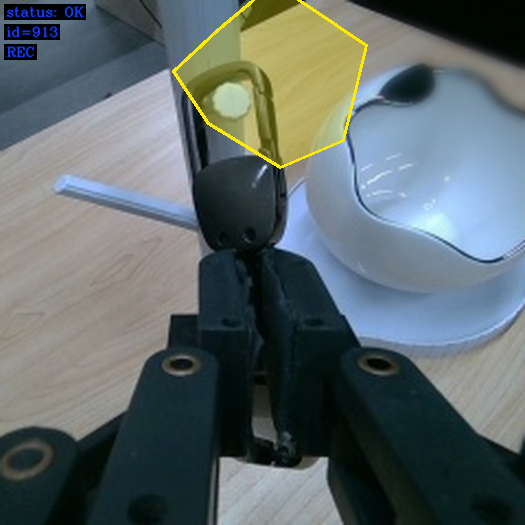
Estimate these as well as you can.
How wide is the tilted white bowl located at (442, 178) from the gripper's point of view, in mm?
122

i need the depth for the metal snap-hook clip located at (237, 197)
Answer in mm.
118

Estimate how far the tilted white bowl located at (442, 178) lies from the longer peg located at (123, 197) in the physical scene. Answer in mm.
243

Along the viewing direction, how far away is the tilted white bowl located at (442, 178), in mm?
314

